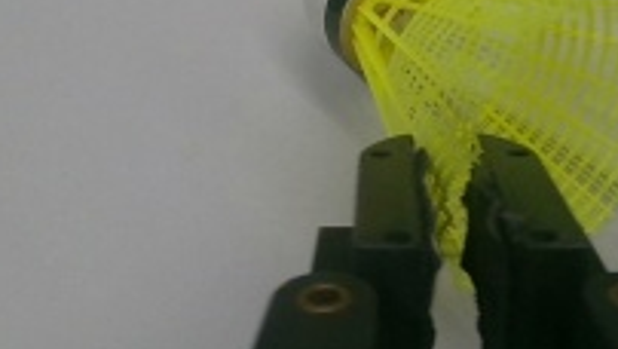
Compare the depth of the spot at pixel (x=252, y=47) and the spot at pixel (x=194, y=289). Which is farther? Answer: the spot at pixel (x=252, y=47)
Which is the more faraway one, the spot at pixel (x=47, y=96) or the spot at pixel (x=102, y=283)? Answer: the spot at pixel (x=47, y=96)
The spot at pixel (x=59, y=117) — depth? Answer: 162 millimetres
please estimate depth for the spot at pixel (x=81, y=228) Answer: 149 millimetres
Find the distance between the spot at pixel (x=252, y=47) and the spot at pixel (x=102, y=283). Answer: 64 millimetres
